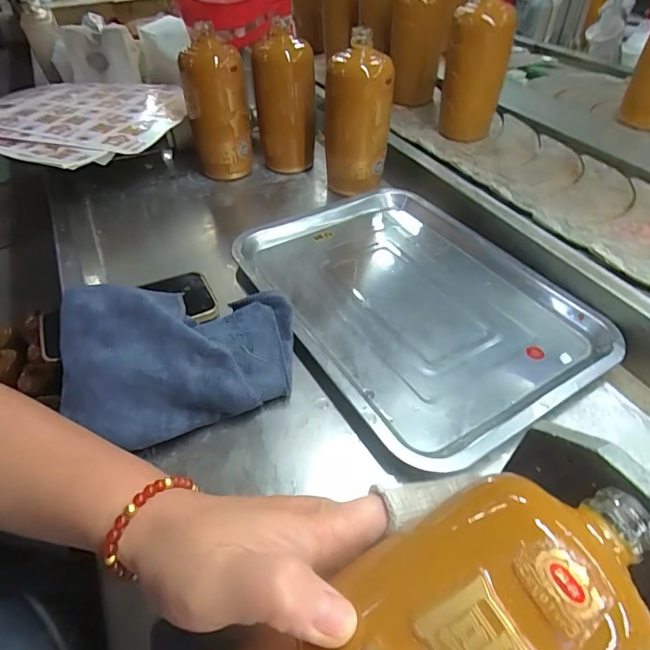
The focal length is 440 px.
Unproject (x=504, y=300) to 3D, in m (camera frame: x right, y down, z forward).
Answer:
(0.190, -0.025, 0.460)

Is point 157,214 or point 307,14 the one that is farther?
point 307,14

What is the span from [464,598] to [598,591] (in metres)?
0.040

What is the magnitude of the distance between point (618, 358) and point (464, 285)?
0.161 metres

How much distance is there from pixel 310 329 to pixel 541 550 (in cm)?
29.8

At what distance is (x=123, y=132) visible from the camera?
591mm

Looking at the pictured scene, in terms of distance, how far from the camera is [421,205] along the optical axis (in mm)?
583

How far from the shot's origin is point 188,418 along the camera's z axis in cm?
33.9

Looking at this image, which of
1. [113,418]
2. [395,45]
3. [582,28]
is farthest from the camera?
[582,28]

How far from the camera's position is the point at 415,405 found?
36.7cm

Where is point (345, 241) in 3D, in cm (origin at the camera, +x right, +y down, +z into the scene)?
(2.5, -10.4, 54.1)

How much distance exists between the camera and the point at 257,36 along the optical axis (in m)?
0.669

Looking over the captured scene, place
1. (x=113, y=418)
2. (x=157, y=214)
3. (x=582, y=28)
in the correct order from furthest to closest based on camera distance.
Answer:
(x=582, y=28)
(x=157, y=214)
(x=113, y=418)

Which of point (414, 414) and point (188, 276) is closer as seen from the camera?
point (414, 414)

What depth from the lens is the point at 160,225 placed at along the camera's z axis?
0.594 meters

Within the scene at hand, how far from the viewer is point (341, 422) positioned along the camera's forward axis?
0.355m

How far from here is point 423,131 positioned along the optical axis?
70.5 cm

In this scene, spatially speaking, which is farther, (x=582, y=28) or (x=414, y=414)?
(x=582, y=28)

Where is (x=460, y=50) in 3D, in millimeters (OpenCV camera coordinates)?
(193, -391, 622)

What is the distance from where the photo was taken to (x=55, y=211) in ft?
1.984

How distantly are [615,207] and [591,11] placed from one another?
747 millimetres

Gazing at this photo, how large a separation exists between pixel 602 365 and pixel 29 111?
2.661ft

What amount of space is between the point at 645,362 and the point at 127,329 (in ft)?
1.530
